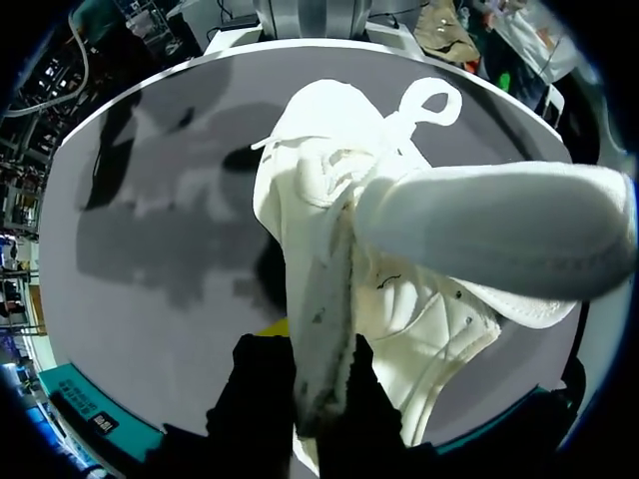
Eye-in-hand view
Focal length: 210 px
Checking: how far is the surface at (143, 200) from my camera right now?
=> 19.7 cm.
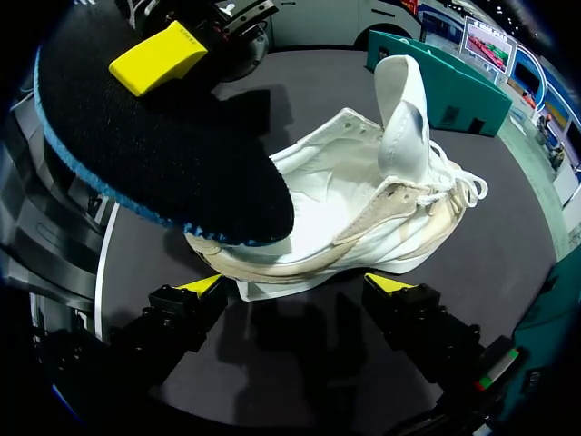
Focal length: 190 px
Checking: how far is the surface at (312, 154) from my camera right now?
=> 13.6 cm.
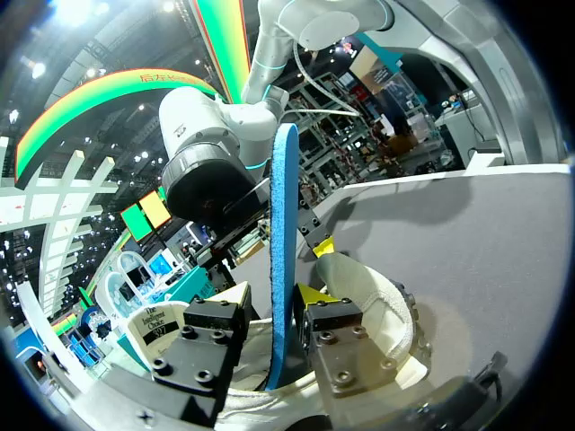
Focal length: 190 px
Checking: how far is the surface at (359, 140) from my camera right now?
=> 242.5 cm.
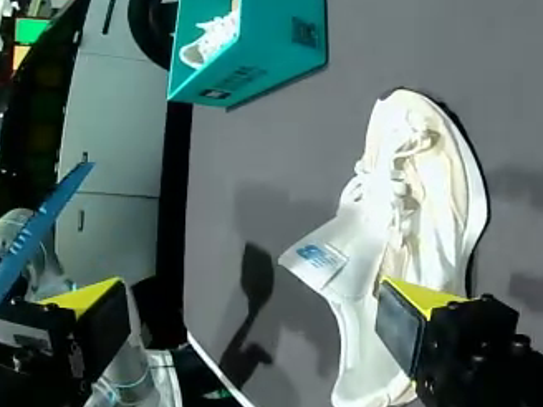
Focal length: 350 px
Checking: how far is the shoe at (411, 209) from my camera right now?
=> 25.7 cm.
